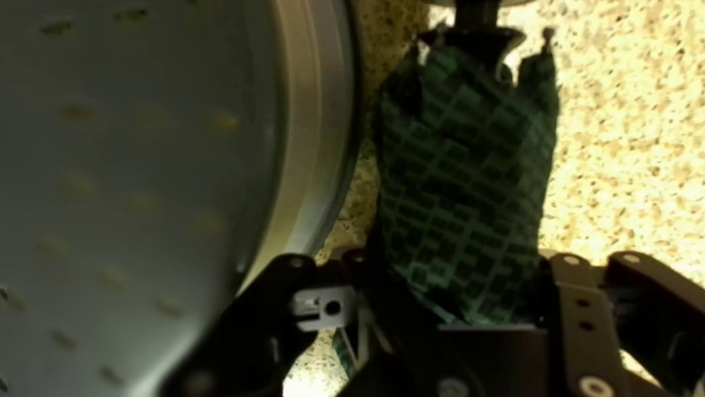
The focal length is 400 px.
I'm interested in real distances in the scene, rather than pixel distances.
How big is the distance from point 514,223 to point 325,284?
55mm

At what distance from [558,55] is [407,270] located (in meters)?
0.125

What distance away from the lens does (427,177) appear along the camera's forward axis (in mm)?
110

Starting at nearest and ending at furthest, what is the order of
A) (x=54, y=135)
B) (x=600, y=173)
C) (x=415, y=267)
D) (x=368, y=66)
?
(x=54, y=135) < (x=415, y=267) < (x=368, y=66) < (x=600, y=173)

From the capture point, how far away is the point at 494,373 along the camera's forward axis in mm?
83

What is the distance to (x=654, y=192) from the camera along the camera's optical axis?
19.2cm

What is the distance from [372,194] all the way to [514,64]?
0.270ft

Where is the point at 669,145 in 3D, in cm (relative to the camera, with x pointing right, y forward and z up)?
(14.5, 18.7, 2.5)

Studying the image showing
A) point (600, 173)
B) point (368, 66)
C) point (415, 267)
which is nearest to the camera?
point (415, 267)

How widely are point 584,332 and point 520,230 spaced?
0.101 ft

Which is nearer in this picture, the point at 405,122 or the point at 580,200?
the point at 405,122

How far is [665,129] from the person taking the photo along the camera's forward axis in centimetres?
18.5

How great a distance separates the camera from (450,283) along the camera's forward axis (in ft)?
0.361

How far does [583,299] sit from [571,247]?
0.110 m

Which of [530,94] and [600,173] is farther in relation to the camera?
[600,173]

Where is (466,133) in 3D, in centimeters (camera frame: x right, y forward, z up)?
(2.9, 10.6, 1.7)

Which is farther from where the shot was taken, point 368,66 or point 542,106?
point 368,66

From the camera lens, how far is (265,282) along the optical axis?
0.359 feet

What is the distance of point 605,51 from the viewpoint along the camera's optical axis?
174mm

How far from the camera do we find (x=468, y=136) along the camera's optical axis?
0.106m

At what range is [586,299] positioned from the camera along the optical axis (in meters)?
0.098

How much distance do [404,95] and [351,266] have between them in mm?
52

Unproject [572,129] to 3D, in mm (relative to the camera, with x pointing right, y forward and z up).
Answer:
(98, 182, 31)
